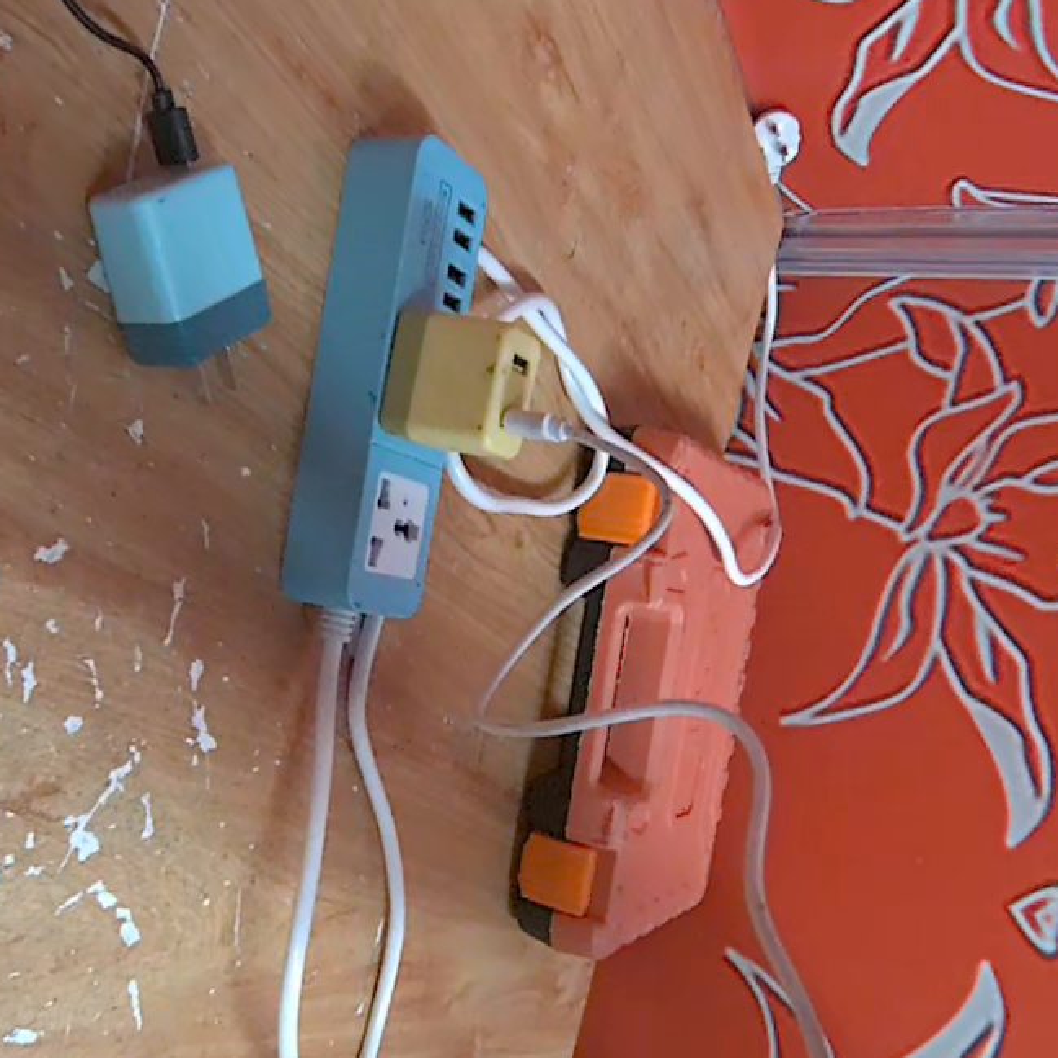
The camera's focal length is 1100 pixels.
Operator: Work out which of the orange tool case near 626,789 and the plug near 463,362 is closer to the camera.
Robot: the plug
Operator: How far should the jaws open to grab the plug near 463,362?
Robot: about 4.9 cm
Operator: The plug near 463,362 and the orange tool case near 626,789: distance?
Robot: about 29.8 cm
